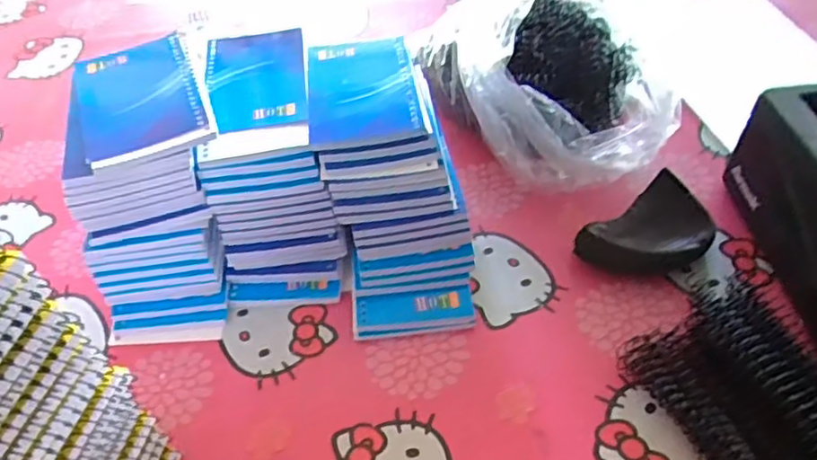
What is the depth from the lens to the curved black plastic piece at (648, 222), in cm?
46.3
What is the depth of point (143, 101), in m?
0.45
